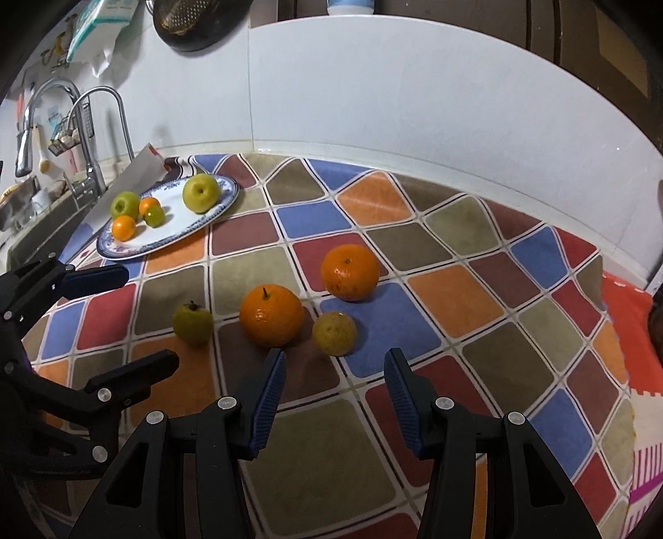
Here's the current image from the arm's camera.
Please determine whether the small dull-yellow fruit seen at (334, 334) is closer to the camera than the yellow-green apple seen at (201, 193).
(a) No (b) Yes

(b) Yes

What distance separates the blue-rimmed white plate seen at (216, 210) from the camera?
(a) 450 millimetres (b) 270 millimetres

(b) 270 millimetres

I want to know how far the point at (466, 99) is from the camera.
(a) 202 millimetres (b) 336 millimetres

(a) 202 millimetres

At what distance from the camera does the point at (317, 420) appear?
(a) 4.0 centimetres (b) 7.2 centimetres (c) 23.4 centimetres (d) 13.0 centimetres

(d) 13.0 centimetres

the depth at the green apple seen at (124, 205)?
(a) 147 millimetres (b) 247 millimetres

(b) 247 millimetres

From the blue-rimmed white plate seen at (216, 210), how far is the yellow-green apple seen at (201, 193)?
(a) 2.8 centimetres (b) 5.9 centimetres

(a) 2.8 centimetres

